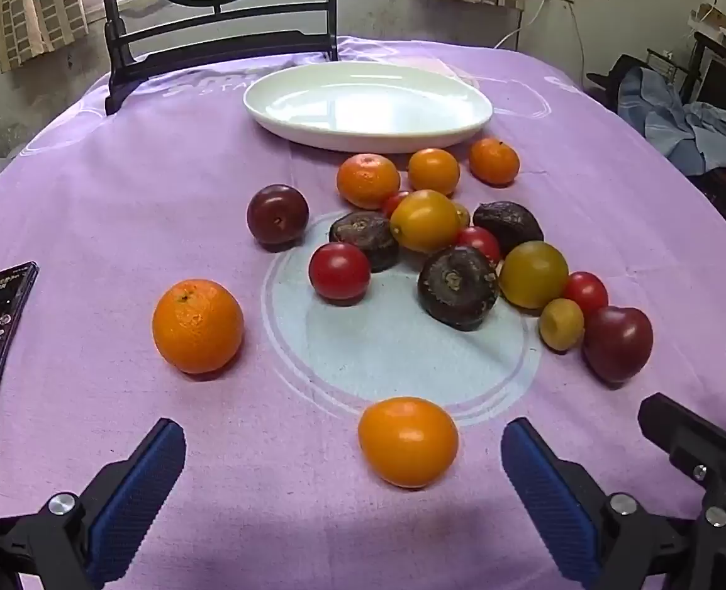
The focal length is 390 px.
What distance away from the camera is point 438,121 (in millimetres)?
373

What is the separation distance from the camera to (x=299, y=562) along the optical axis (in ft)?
0.401

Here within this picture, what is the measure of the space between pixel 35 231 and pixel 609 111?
786 millimetres

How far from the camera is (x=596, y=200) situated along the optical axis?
30.2cm

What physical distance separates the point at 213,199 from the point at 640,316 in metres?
0.294

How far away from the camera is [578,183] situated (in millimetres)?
320

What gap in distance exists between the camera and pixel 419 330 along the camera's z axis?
0.657ft

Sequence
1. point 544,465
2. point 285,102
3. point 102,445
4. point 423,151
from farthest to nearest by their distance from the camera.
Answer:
point 285,102, point 423,151, point 102,445, point 544,465

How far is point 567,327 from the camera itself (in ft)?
0.599

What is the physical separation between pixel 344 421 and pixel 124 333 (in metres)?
0.135

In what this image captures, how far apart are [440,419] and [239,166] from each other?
265mm

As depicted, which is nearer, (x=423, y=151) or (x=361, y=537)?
(x=361, y=537)

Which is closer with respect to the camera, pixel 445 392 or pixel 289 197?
pixel 445 392

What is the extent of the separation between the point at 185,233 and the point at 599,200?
349 mm

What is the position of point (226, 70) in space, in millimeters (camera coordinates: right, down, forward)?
(-208, -357, 507)

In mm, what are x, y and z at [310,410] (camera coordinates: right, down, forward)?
(-24, 52, 168)

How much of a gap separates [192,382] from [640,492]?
23.3cm

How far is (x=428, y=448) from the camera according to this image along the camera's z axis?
13.3 cm

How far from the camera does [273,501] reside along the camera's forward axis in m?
0.139

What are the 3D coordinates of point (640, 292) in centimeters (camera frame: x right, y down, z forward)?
(20.0, -0.4, 22.7)

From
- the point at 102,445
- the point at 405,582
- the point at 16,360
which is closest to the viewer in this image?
the point at 405,582

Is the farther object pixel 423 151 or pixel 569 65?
pixel 569 65

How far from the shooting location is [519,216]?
0.218 m
